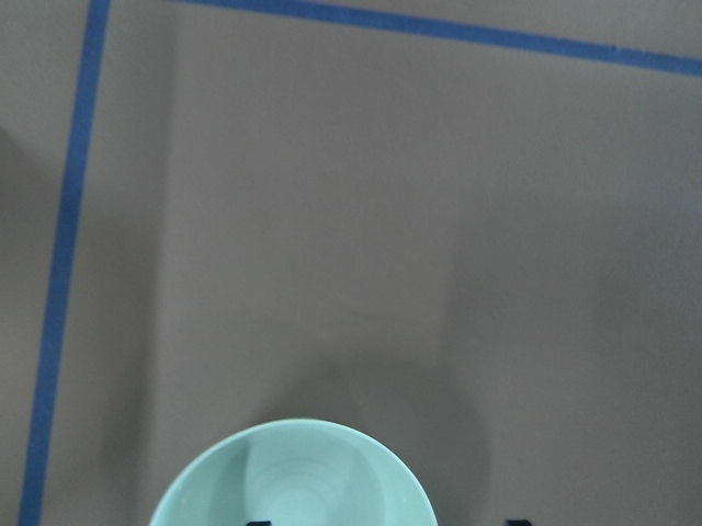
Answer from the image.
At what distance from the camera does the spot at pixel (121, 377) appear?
Around 24 cm
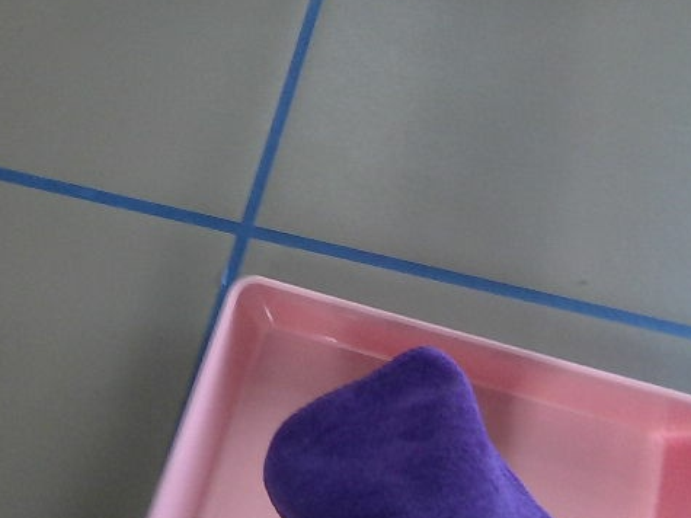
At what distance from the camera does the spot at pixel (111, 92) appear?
Around 54 cm
